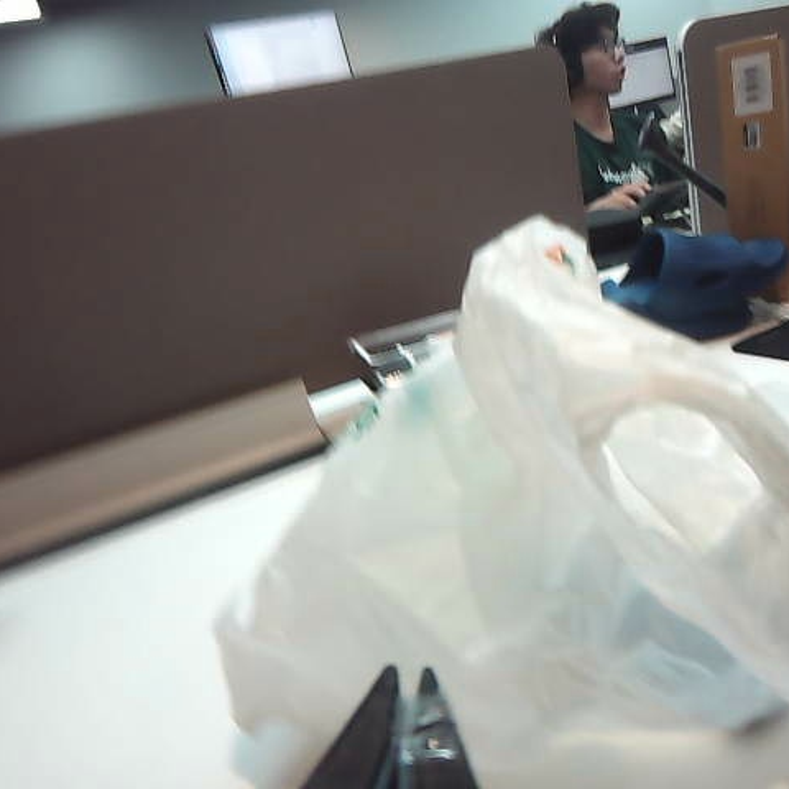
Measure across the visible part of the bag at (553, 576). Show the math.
Physical size ≈ 20.8 cm
Opposite edges: (344, 437), (763, 716)
Apparent size = √((763 - 344)² + (716 - 437)²) = 503 px
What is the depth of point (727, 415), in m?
0.192
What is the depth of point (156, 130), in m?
0.689
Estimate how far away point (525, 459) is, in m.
0.282
